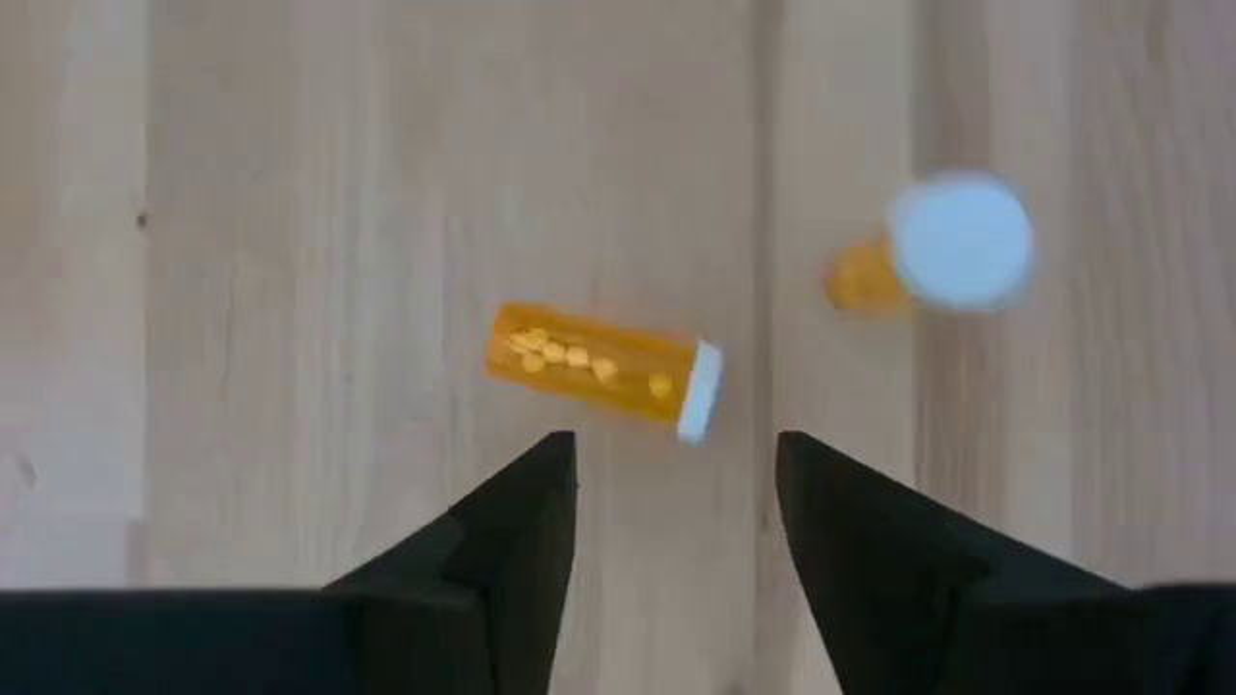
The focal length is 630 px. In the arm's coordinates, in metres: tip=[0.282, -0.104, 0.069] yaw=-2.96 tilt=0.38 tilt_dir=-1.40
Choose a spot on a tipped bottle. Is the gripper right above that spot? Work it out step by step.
Tipped bottle: pixel (601, 371)
Where the gripper would land: (657, 426)
Error right in the image ≈ -0.016 m
Error up in the image ≈ 0.016 m
Image right, in the arm's axes = (cos(yaw), sin(yaw)) = (cos(-2.96), sin(-2.96)) = (-0.984, -0.181)
Image up, in the arm's axes = (-sin(yaw), cos(yaw)) = (0.181, -0.984)
Move = error right × image right + error up × image up = -0.016 × (-0.984, -0.181) + 0.016 × (0.181, -0.984) = (0.019, -0.013) m
New position = tip + move = (0.282, -0.104) + (0.019, -0.013) = (0.301, -0.117) m
Distance to move = √(0.019² + (-0.013)²) = 0.023 m
Lined up (within 0.02 m)? 0.023 ≥ 0.02, so no
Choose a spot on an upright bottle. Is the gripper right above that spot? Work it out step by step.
Upright bottle: pixel (943, 246)
Where the gripper would land: (657, 426)
Error right in the image ≈ 0.054 m
Error up in the image ≈ 0.040 m
Image right, in the arm's axes = (cos(yaw), sin(yaw)) = (cos(-2.96), sin(-2.96)) = (-0.984, -0.181)
Image up, in the arm's axes = (-sin(yaw), cos(yaw)) = (0.181, -0.984)
Move = error right × image right + error up × image up = 0.054 × (-0.984, -0.181) + 0.040 × (0.181, -0.984) = (-0.046, -0.049) m
New position = tip + move = (0.282, -0.104) + (-0.046, -0.049) = (0.236, -0.153) m
Distance to move = √((-0.046)² + (-0.049)²) = 0.067 m
Lined up (within 0.02 m)? 0.067 ≥ 0.02, so no
